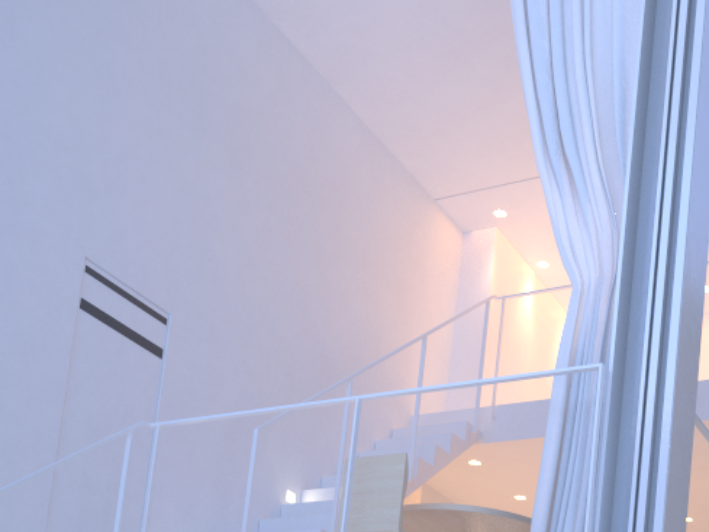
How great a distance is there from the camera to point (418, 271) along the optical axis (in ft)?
18.5

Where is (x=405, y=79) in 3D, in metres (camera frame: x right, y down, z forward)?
(0.21, -0.66, 5.18)

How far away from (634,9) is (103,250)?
171 cm

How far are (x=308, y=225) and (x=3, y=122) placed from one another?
56.0 inches

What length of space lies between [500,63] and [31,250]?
2.03 metres

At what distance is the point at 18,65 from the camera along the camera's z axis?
3.92 m

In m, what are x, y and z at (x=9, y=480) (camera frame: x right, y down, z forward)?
(-0.98, 0.58, 3.51)

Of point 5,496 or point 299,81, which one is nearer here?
point 5,496

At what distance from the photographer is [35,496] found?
357 centimetres

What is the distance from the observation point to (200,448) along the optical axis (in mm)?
4203

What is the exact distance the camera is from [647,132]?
3.10 m

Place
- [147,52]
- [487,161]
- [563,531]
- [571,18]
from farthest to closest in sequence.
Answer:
1. [487,161]
2. [147,52]
3. [571,18]
4. [563,531]

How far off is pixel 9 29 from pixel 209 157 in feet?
2.72

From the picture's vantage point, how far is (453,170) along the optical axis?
565 centimetres

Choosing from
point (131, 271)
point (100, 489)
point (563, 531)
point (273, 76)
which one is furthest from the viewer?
point (273, 76)

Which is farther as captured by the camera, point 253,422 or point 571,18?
point 253,422

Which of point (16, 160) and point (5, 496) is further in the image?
point (16, 160)

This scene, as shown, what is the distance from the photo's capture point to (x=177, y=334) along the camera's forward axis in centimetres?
423

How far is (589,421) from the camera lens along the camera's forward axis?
9.39 ft

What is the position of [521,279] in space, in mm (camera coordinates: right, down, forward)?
(799, 53, 6124)

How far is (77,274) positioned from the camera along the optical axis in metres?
3.92

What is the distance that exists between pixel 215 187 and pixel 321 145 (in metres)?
0.72

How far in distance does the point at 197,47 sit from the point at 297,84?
1.84 ft
